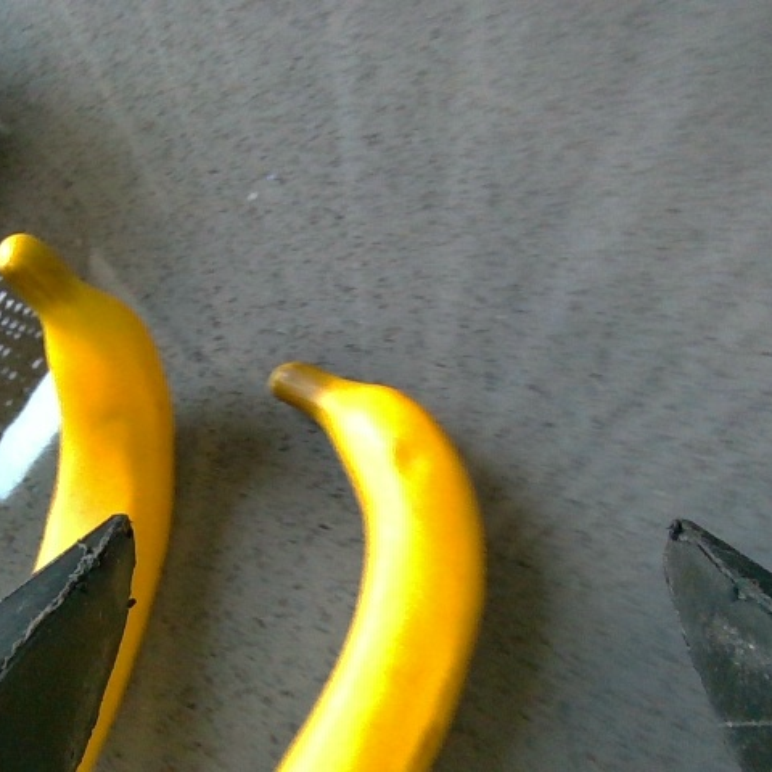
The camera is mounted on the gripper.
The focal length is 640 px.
Q1. The banana located at column 116, row 459, left of the hand or right of it?
A1. Left.

Q2. What forward distance along the gripper's axis separates the fingertips from the banana located at column 116, row 459?
A2. 3.9 inches.

